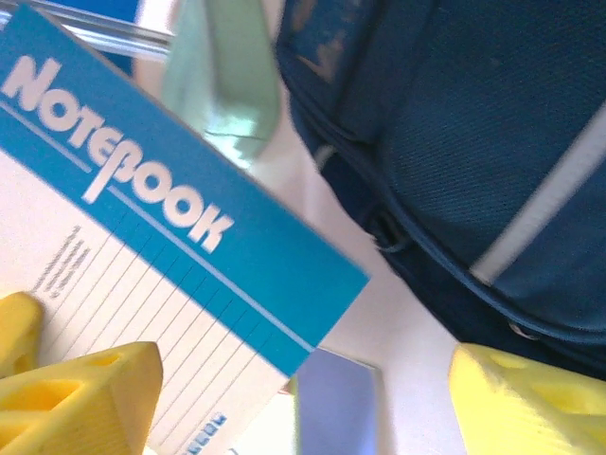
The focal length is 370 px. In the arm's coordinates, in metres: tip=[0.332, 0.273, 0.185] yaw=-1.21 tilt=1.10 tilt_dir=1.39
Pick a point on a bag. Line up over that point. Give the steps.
Bag: pixel (449, 118)
Spot straight below the gripper: (544, 311)
Error right in the image ≈ -0.040 m
Error up in the image ≈ 0.089 m
Image right, in the arm's axes = (cos(yaw), sin(yaw)) = (cos(-1.21), sin(-1.21)) = (0.353, -0.936)
Image up, in the arm's axes = (-sin(yaw), cos(yaw)) = (0.936, 0.353)
Move = error right * image right + error up * image up = -0.040 * (0.353, -0.936) + 0.089 * (0.936, 0.353) = (0.069, 0.069) m
Goal = tip + move = (0.332, 0.273) + (0.069, 0.069) = (0.401, 0.342) m
Distance to move = sqrt(0.069^2 + 0.069^2) = 0.098 m
Already lined up (within 0.02 m)? 0.098 >= 0.02, so no
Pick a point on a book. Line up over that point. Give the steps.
Book: pixel (139, 237)
Spot straight below the gripper: (544, 311)
Error right in the image ≈ -0.101 m
Error up in the image ≈ 0.030 m
Image right, in the arm's axes = (cos(yaw), sin(yaw)) = (cos(-1.21), sin(-1.21)) = (0.353, -0.936)
Image up, in the arm's axes = (-sin(yaw), cos(yaw)) = (0.936, 0.353)
Move = error right * image right + error up * image up = -0.101 * (0.353, -0.936) + 0.030 * (0.936, 0.353) = (-0.008, 0.105) m
Goal = tip + move = (0.332, 0.273) + (-0.008, 0.105) = (0.324, 0.378) m
Distance to move = sqrt((-0.008)^2 + 0.105^2) = 0.105 m
Already lined up (within 0.02 m)? 0.105 >= 0.02, so no
